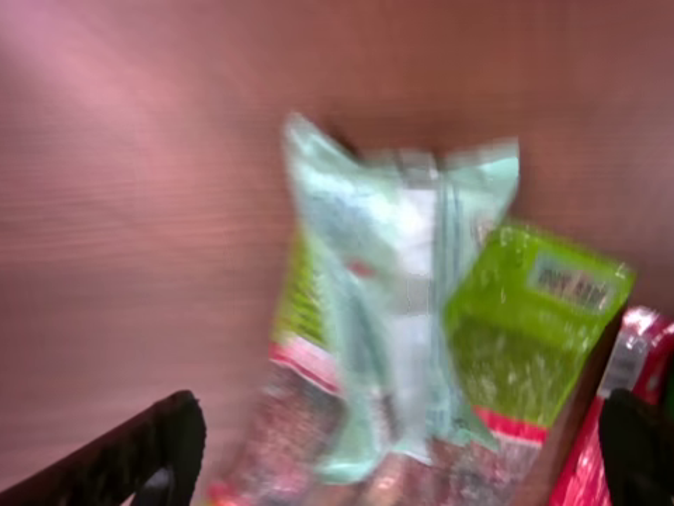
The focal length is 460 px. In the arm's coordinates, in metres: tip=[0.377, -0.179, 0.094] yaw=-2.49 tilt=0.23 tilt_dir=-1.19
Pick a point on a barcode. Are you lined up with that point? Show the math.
Barcode: at (629, 352)
Spot straight below the gripper: (391, 328)
Offset right in the image ≈ 0.108 m
Offset up in the image ≈ -0.035 m
Image right, in the arm's axes = (cos(yaw), sin(yaw)) = (cos(-2.49), sin(-2.49)) = (-0.795, -0.606)
Image up, in the arm's axes = (-sin(yaw), cos(yaw)) = (0.606, -0.795)
Move = offset right × image right + offset up × image up = 0.108 × (-0.795, -0.606) + (-0.035) × (0.606, -0.795) = (-0.107, -0.038) m
Target = tip + move = (0.377, -0.179) + (-0.107, -0.038) = (0.270, -0.217) m
Length of the move = √((-0.107)² + (-0.038)²) = 0.114 m
Lined up (within 0.02 m)? 0.114 ≥ 0.02, so no
